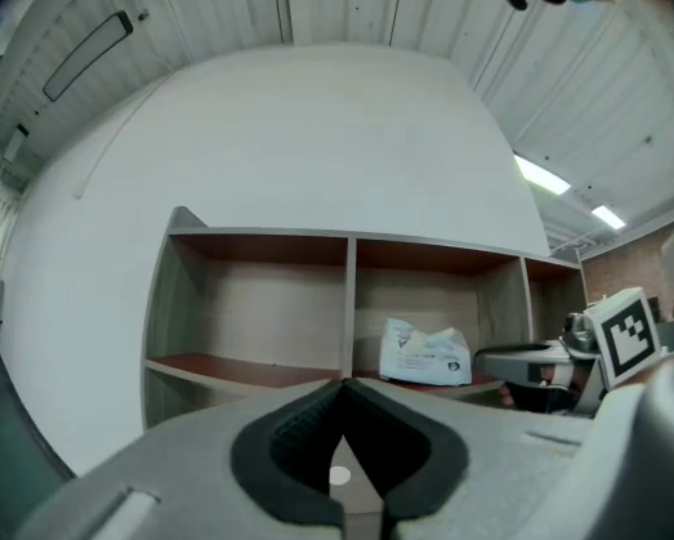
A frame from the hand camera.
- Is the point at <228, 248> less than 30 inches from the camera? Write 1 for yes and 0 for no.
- 1
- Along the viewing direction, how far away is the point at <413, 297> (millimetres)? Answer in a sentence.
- The z-distance from the camera to the point at <413, 297> is 376 millimetres.
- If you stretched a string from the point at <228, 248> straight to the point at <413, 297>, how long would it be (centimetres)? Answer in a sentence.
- From the point at <228, 248> to the point at <413, 297> it is 36.3 centimetres.
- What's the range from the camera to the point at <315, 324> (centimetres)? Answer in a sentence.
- The camera sees the point at <315, 324> at a depth of 35.7 centimetres.
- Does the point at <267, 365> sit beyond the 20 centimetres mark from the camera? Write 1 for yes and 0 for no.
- 1
